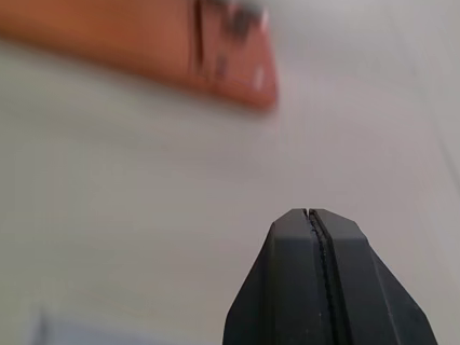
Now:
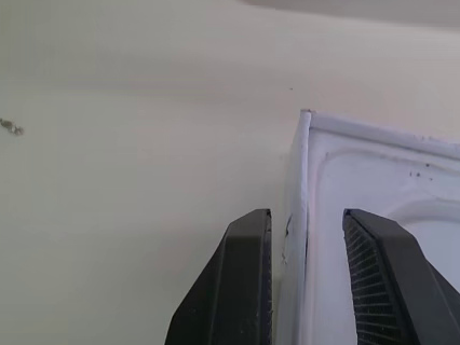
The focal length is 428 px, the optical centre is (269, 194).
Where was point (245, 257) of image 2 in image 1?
on the gripper
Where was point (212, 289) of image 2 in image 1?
on the gripper
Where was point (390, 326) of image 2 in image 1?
on the gripper
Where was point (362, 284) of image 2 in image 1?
on the gripper
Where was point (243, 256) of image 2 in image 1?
on the gripper
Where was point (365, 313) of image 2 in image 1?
on the gripper
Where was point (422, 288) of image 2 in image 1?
on the gripper
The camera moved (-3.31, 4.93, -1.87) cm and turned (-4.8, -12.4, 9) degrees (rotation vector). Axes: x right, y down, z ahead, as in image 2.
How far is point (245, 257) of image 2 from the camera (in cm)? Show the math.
Match in image 1: it moves with the camera, so can't triangulate
Depth ≈ 7.3 cm
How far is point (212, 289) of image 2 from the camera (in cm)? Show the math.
Match in image 1: it moves with the camera, so can't triangulate
Depth ≈ 6.9 cm
